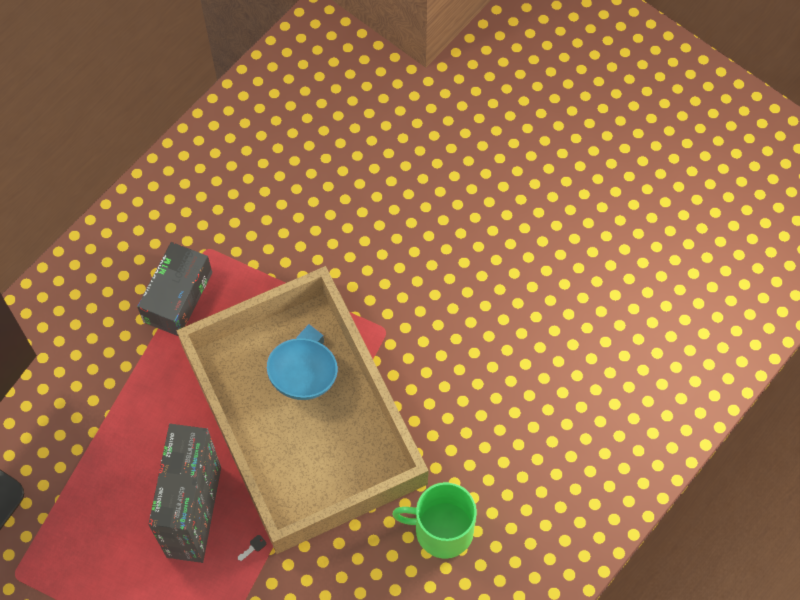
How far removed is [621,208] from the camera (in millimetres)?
2800

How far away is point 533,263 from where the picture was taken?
276.1 cm

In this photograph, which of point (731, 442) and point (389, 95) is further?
point (731, 442)

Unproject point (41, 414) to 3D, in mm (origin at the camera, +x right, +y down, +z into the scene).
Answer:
(-575, 184, 2663)

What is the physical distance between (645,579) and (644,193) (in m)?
0.871

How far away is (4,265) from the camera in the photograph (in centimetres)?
354.7

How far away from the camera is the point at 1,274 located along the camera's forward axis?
3.539m

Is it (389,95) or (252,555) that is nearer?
(252,555)

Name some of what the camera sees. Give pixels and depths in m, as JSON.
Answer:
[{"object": "bowl", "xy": [302, 369], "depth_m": 2.657}, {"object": "mug", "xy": [442, 519], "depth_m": 2.589}]

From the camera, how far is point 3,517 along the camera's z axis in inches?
101.85

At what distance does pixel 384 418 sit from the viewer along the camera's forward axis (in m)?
2.653

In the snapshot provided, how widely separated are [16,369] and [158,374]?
25.0cm

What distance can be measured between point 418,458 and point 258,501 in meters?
0.253

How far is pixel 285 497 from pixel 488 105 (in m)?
0.777

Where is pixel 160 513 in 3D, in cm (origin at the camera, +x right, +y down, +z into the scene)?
(-34.5, 30.8, 239.4)

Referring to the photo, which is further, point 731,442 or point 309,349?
point 731,442

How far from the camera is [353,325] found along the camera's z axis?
2637mm

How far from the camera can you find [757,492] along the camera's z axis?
3345 millimetres
